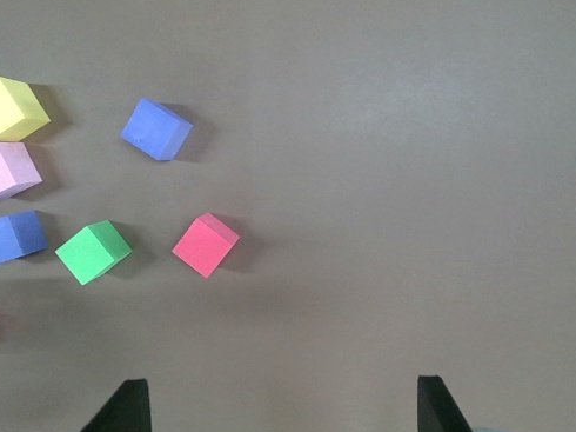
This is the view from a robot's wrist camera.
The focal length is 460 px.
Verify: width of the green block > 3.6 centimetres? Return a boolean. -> True
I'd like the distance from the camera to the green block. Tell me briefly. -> The green block appears at a camera distance of 61.8 centimetres.
